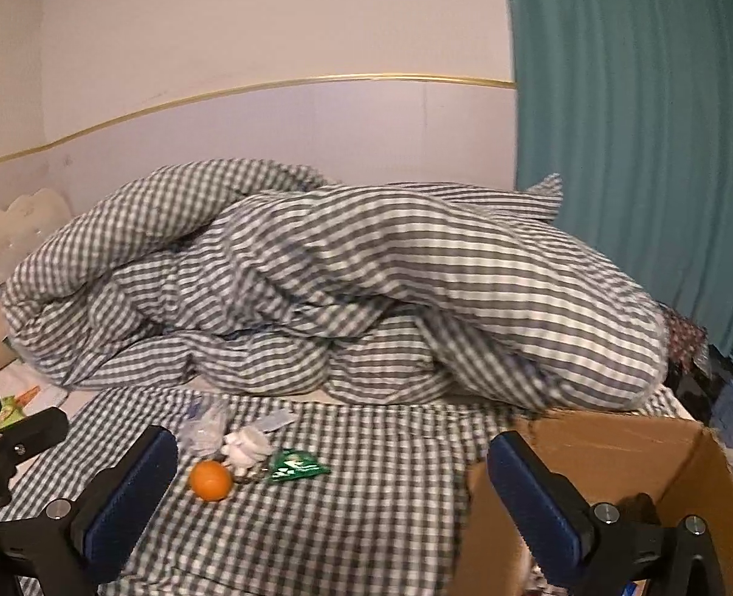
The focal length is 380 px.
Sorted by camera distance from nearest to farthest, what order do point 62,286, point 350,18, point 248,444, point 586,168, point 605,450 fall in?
point 605,450
point 248,444
point 62,286
point 350,18
point 586,168

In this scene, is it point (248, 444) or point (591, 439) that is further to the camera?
point (248, 444)

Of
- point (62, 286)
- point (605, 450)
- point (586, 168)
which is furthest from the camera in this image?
point (586, 168)

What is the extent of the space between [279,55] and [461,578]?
1470mm

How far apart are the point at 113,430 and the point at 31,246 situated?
4.108ft

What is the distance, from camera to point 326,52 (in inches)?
44.00

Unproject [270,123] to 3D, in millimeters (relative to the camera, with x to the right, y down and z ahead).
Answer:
(-335, -640, 1237)

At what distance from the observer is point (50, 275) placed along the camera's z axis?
46.7 cm

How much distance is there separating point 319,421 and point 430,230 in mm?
322

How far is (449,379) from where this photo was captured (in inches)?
21.71

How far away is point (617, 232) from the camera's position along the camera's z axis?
4.588 feet

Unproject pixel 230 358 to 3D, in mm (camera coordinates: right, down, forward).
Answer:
(-229, 101, 599)

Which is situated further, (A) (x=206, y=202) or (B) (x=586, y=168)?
(B) (x=586, y=168)

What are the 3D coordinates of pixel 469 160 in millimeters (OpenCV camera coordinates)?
(376, -496, 1260)

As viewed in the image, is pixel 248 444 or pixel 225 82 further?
pixel 225 82

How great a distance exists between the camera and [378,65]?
1.135m

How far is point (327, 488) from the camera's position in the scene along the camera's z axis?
1.437 ft

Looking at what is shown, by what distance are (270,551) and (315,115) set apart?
128.6 cm

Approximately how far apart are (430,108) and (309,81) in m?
0.435

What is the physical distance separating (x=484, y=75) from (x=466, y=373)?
44.90 inches

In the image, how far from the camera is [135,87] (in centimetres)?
115.5

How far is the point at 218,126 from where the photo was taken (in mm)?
1240

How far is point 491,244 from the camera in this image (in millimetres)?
404
